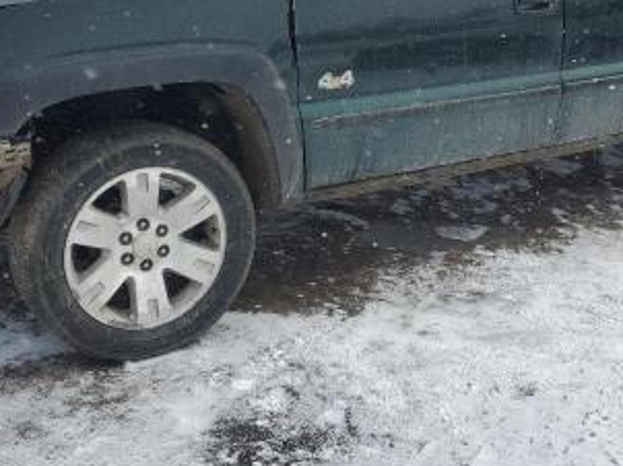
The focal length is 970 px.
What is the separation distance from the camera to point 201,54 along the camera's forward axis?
10.5 ft

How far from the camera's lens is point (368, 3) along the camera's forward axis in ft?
11.4

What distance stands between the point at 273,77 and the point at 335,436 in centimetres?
122

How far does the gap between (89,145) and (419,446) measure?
1415 millimetres

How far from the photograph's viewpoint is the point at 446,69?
3.74 meters

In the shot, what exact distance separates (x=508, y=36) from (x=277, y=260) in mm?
1411

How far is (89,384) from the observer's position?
3.35 meters

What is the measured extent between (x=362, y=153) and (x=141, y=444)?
4.44 ft

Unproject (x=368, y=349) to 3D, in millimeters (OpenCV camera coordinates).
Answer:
(205, 413, 3535)

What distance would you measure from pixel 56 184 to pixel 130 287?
1.49 ft

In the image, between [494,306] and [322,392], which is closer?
[322,392]

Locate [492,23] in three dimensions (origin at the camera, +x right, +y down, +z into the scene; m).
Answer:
(0.72, -0.83, 3.78)

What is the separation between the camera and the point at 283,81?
3.40 m

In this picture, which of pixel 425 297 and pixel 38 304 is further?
pixel 425 297

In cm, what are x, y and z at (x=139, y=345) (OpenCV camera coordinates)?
(-59, 38, 343)

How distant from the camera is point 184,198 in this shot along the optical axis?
3.37m

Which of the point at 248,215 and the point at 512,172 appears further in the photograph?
the point at 512,172

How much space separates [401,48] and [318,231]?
1.32m

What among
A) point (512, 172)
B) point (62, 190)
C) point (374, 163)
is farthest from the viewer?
point (512, 172)

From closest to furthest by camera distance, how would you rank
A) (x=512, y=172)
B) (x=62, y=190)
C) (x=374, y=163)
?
(x=62, y=190) < (x=374, y=163) < (x=512, y=172)

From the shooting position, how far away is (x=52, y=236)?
3.20 m

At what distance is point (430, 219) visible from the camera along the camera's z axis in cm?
483

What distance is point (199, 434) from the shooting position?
3.05 metres
